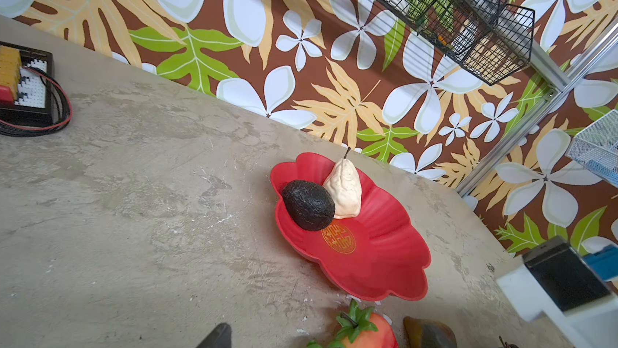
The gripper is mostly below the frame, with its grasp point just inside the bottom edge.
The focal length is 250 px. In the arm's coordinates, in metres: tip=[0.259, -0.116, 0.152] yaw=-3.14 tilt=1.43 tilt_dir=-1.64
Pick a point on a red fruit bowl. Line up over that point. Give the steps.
Red fruit bowl: pixel (386, 264)
Going straight down, the gripper lands: below the picture
Error right in the picture ~ 0.177 m
Error up in the picture ~ 0.204 m
Picture right, in the arm's axes = (cos(yaw), sin(yaw)) = (cos(-3.14), sin(-3.14)) = (-1.000, -0.002)
Picture up, in the arm's axes = (-sin(yaw), cos(yaw)) = (0.002, -1.000)
Move = error right * picture right + error up * picture up = 0.177 * (-1.000, -0.002) + 0.204 * (0.002, -1.000) = (-0.177, -0.204) m
Goal = tip + move = (0.259, -0.116) + (-0.177, -0.204) = (0.082, -0.320) m
Length of the move = sqrt((-0.177)**2 + (-0.204)**2) = 0.270 m
Already lined up (within 0.02 m)? 0.270 >= 0.02, so no
